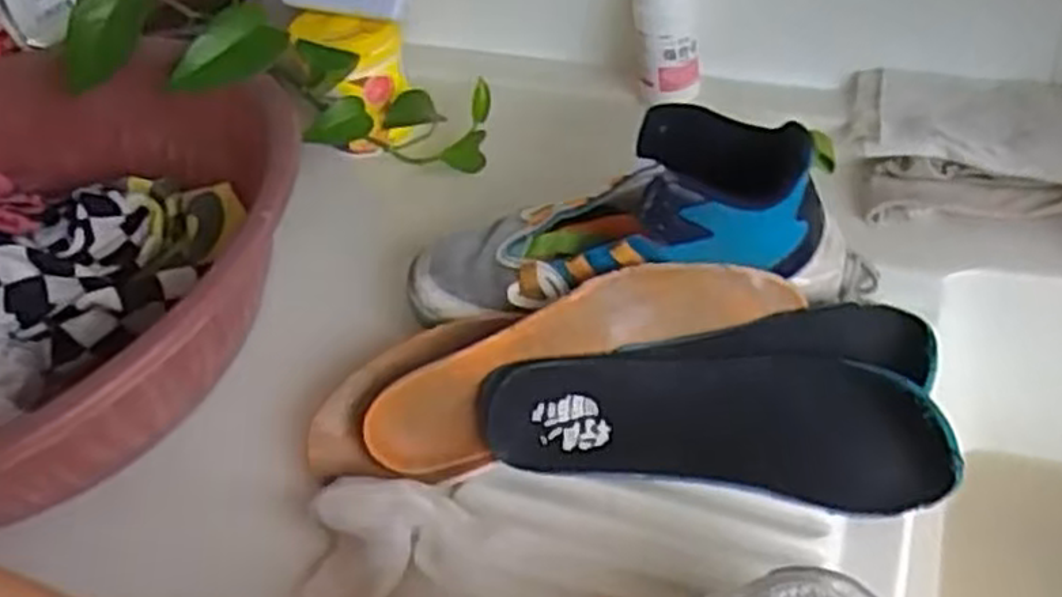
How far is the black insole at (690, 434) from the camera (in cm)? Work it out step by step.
Endpoints: (482, 388), (958, 452)
Real size ≈ 24.5 cm
Size in the image = √((958 − 482)² + (452 − 388)²) = 480 px
Focal length ≈ 950 px
Distance = focal length × real size / size in the image = 950 × 24.5 / 480 = 48.5 cm
